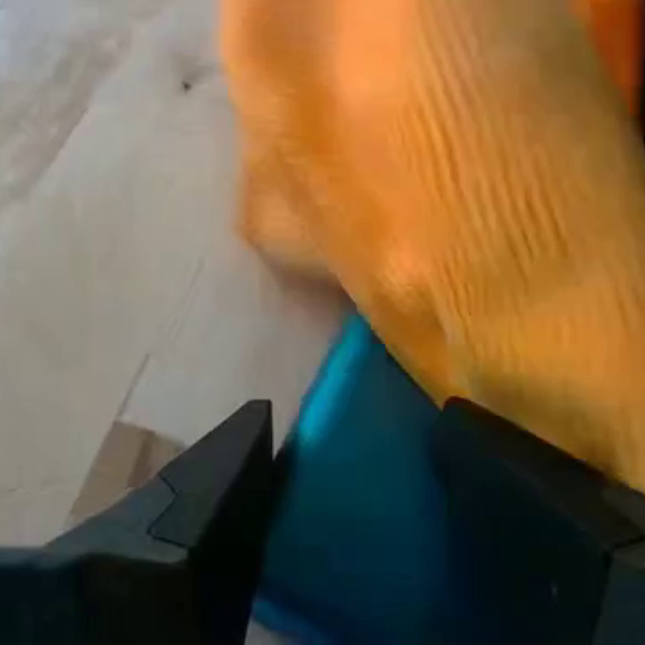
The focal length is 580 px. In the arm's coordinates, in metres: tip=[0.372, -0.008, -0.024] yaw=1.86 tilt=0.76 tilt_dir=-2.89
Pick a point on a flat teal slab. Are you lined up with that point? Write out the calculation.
Flat teal slab: pixel (352, 484)
Where the gripper would land if lowered straight down: (357, 429)
Gap right in the picture ≈ -0.002 m
Gap up in the picture ≈ -0.012 m
Picture right, in the arm's axes = (cos(yaw), sin(yaw)) = (cos(1.86), sin(1.86)) = (-0.285, 0.958)
Picture up, in the arm's axes = (-sin(yaw), cos(yaw)) = (-0.958, -0.285)
Move = gap right · picture right + gap up · picture up = -0.002 · (-0.285, 0.958) + (-0.012) · (-0.958, -0.285) = (0.012, 0.002) m
Goal = tip + move = (0.372, -0.008) + (0.012, 0.002) = (0.384, -0.006) m
Length of the move = √(0.012² + 0.002²) = 0.012 m
Lined up (within 0.02 m)? 0.012 < 0.02, so yes
